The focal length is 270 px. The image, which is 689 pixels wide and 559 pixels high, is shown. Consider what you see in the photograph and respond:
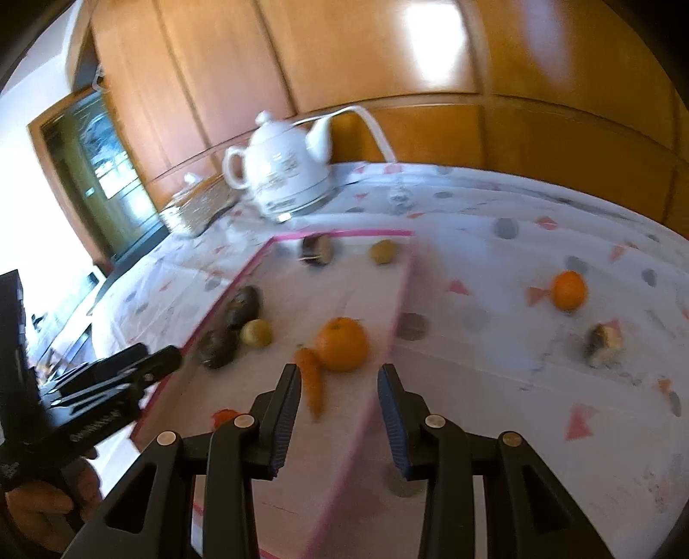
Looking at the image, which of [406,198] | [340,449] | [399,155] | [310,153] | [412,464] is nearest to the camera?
[412,464]

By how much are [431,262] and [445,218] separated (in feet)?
0.269

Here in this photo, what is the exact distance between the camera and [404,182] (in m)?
0.423

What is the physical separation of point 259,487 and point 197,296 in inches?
11.31

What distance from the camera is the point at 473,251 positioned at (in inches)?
10.38

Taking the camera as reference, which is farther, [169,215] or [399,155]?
[169,215]

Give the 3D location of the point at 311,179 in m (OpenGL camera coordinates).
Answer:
(-0.047, 0.200, -0.410)

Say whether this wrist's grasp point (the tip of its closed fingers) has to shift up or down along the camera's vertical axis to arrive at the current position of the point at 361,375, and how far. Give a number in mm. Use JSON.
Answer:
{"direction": "down", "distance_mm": 21}

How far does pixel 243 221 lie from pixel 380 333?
397 millimetres

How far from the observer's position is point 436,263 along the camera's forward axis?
26.5 centimetres

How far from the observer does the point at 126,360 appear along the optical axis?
16.6cm

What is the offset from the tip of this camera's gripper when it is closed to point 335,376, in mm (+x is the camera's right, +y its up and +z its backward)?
(-4, -23, -69)

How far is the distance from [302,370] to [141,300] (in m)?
0.420

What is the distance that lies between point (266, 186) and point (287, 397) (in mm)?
396

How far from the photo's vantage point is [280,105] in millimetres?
465

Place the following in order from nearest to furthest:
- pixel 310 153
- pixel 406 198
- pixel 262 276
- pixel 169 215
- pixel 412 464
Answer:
pixel 412 464 → pixel 262 276 → pixel 406 198 → pixel 310 153 → pixel 169 215

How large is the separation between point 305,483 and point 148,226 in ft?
14.836

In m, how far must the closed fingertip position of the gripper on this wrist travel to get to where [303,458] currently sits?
0.080

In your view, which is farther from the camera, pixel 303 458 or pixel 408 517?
pixel 303 458

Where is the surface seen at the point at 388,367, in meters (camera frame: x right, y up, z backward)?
(0.021, -0.029, -0.110)

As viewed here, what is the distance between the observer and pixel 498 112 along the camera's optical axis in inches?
11.03

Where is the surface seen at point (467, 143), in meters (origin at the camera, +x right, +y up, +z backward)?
(0.216, 0.262, -0.350)

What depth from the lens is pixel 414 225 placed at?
12.04 inches

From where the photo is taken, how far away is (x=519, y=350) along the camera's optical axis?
0.174 m

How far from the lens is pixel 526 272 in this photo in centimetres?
22.7

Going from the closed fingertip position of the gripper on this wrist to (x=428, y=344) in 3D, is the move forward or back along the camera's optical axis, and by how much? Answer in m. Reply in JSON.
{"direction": "forward", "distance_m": 0.072}

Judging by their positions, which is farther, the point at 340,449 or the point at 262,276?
the point at 262,276
